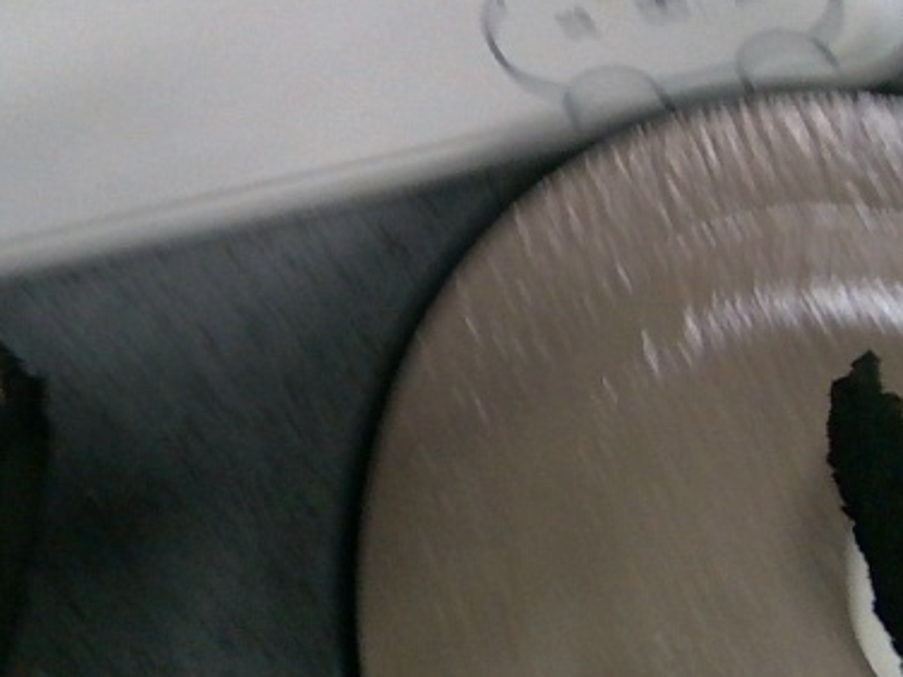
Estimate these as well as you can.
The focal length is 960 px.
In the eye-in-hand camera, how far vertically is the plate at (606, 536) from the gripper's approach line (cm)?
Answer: 8.5 down
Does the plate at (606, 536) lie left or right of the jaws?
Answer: right
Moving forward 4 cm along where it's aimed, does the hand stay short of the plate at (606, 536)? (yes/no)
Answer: yes
